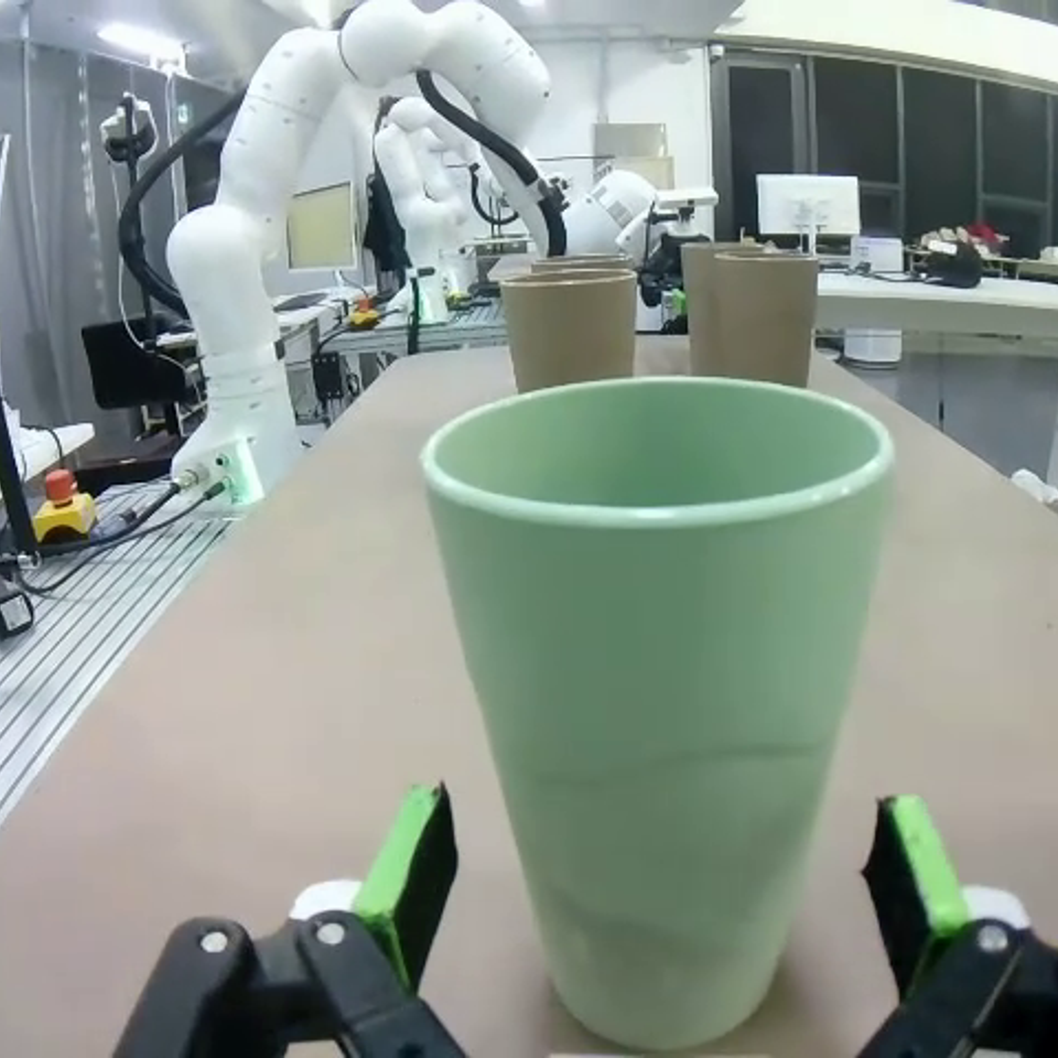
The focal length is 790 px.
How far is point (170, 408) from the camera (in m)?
3.086
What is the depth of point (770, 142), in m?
5.451
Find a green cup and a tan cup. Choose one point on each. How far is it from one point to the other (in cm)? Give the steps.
Green cup: at (662, 541), depth ≈ 11.1 cm
Tan cup: at (569, 318), depth ≈ 45.4 cm
Offset in the image plane ≈ 14.2 cm
Depth offset = 45.4 − 11.1 = 34.3 cm
Straight-line distance = √(offset in the image plane² + depth offset²) = √(14.2² + 34.3²) = 37.1 cm
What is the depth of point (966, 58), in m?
5.133
